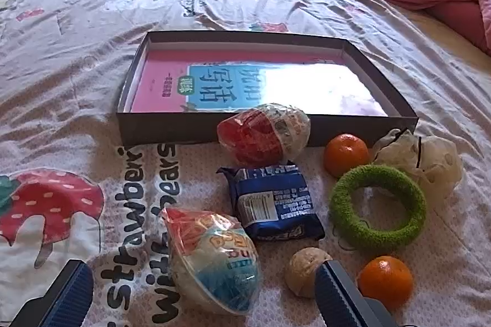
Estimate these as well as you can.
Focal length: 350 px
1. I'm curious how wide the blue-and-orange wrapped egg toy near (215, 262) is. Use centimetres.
5.1 cm
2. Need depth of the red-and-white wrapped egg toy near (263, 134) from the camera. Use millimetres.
260 mm
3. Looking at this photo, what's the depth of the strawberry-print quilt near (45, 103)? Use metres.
0.362 m
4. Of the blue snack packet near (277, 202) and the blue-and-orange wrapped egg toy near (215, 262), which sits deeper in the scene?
the blue snack packet
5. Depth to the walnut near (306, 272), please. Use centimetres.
20.3 cm
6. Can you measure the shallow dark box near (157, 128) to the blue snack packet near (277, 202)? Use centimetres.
13.0 cm
